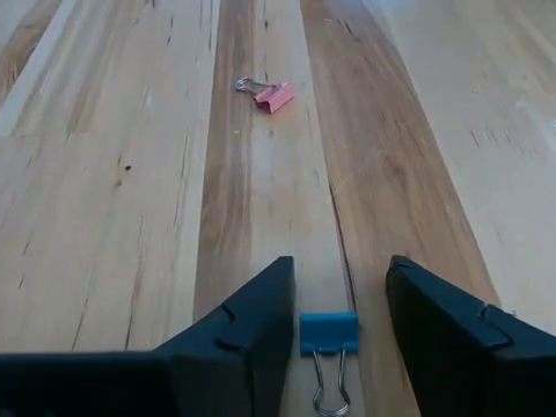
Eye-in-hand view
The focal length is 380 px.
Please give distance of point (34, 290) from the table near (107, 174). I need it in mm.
About 46 mm, straight-line.
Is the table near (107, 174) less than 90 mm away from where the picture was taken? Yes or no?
No
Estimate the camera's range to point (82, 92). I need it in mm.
169 mm.
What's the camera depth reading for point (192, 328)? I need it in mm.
Point (192, 328) sits about 67 mm away.
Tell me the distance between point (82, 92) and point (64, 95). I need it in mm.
About 7 mm, straight-line.
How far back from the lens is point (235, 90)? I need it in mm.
Somewhere near 170 mm.
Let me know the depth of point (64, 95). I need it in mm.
Its depth is about 169 mm.
